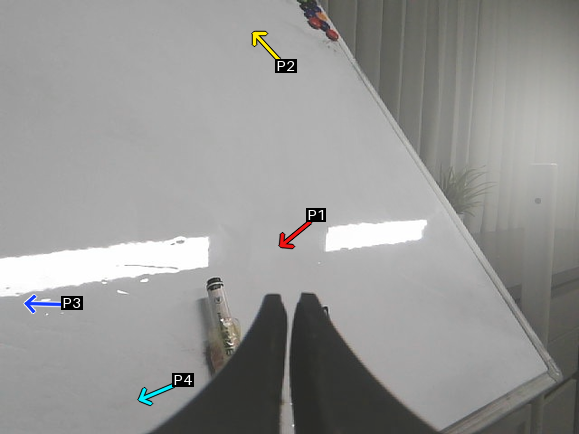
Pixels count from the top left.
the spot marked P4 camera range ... 12.9 in
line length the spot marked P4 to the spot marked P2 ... 23.5 in
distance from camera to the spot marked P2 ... 29.4 in
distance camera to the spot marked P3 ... 12.8 in
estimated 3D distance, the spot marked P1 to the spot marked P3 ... 9.7 in
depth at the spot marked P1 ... 19.3 in
